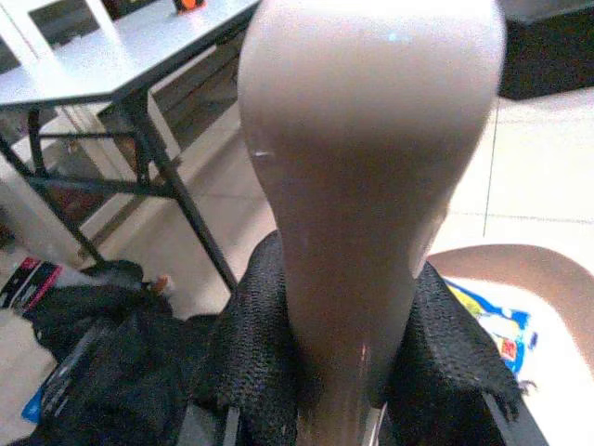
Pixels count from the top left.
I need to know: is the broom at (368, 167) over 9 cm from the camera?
no
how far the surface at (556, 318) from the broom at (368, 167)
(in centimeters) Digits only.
49.2
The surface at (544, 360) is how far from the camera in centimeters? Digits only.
42.2
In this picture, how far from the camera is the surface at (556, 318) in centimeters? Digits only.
44.0
